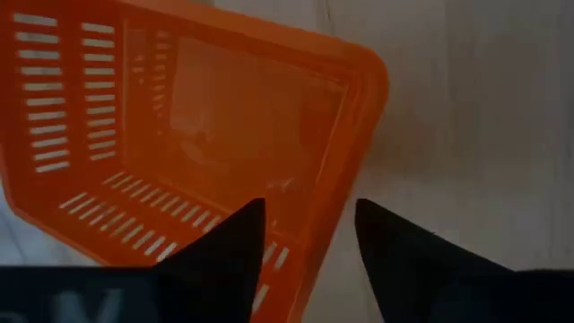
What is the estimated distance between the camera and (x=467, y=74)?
11.3 cm

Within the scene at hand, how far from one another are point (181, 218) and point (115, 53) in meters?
0.098

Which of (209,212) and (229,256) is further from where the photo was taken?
(209,212)

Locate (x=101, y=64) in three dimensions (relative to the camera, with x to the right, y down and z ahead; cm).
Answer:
(-10.1, -5.4, 15.4)

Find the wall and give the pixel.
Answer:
[327,223]

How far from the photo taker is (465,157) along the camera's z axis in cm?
12.4

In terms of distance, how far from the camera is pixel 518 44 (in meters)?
0.105

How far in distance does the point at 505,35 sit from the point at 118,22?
178 millimetres

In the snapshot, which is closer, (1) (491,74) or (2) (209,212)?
(1) (491,74)

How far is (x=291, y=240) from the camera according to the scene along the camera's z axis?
0.163m

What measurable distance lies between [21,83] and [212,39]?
87mm

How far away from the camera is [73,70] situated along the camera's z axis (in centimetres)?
14.5

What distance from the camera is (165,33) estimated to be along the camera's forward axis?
0.147 meters

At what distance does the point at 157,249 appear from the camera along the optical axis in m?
0.143

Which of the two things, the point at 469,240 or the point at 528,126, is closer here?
the point at 528,126

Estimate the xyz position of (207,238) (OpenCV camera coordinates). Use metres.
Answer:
(-0.020, 0.018, 0.072)

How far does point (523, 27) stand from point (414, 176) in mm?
68

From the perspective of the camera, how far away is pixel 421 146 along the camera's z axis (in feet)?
0.421
